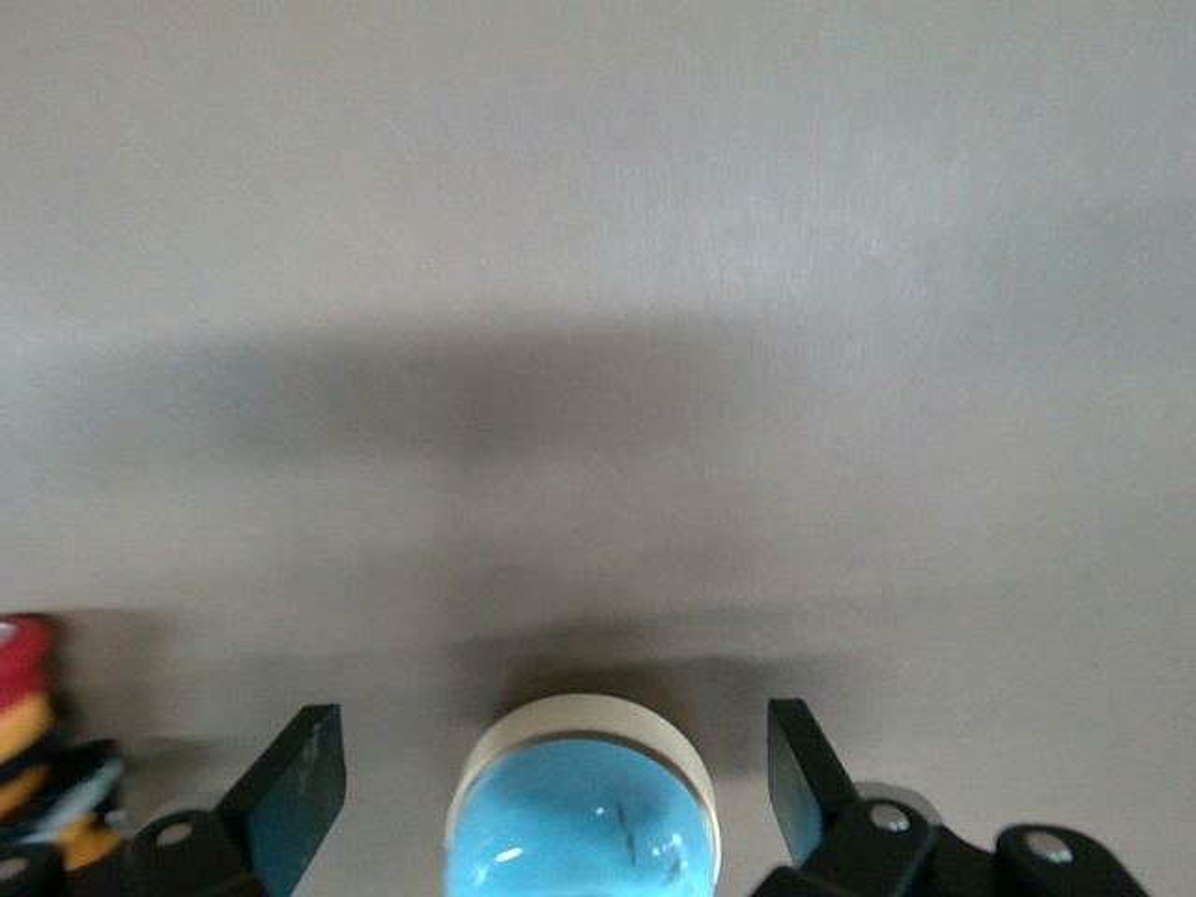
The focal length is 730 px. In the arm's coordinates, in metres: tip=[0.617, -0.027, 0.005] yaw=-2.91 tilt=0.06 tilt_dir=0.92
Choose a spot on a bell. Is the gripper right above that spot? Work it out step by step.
Bell: at (583, 821)
Spot straight below the gripper: (554, 714)
Gap right in the image ~ 0.007 m
Gap up in the image ~ -0.013 m
Image right, in the arm's axes = (cos(yaw), sin(yaw)) = (cos(-2.91), sin(-2.91)) = (-0.973, -0.230)
Image up, in the arm's axes = (-sin(yaw), cos(yaw)) = (0.230, -0.973)
Move = gap right * image right + gap up * image up = 0.007 * (-0.973, -0.230) + (-0.013) * (0.230, -0.973) = (-0.010, 0.011) m
Target = tip + move = (0.617, -0.027) + (-0.010, 0.011) = (0.607, -0.016) m
Length of the move = sqrt((-0.010)**2 + 0.011**2) = 0.015 m
Lined up (within 0.02 m)? 0.015 < 0.02, so yes
